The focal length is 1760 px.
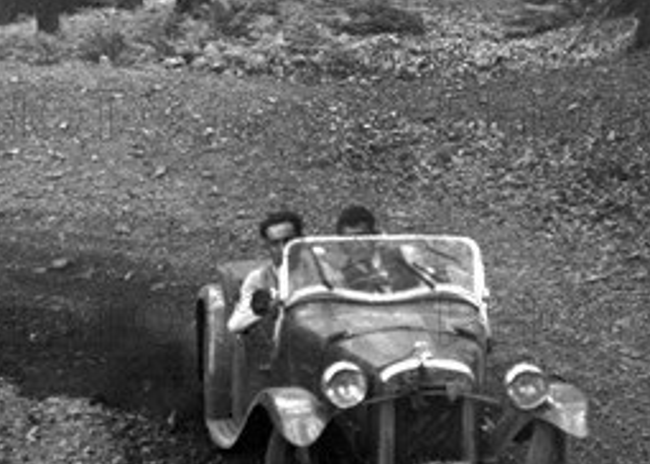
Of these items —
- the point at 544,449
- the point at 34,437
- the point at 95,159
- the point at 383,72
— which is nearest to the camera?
the point at 544,449

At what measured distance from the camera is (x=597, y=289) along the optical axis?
47.2 ft

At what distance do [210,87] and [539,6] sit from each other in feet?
24.2

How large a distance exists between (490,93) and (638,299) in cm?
647

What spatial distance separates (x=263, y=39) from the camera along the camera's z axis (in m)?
22.2

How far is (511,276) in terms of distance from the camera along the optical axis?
14.7 metres

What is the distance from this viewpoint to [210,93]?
19.7 m

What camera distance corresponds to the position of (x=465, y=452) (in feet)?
29.8

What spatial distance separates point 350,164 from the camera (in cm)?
1781

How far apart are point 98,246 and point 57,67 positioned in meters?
6.20

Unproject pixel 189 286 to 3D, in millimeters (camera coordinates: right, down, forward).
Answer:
(-1093, 444, 14242)

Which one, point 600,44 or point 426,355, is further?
point 600,44

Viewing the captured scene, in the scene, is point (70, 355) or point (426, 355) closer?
point (426, 355)

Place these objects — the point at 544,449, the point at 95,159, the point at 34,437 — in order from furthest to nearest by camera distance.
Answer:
the point at 95,159, the point at 34,437, the point at 544,449

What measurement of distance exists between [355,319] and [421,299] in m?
0.44

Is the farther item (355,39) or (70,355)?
(355,39)

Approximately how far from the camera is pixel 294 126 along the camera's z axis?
18.8 m

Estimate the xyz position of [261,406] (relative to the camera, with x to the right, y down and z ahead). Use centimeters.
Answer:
(-35, 97, 978)

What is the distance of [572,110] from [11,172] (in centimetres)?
596

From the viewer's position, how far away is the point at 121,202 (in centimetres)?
1652

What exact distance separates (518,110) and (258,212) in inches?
161

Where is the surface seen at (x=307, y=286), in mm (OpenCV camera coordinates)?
(-104, 315, 10169)

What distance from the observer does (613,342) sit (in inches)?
516
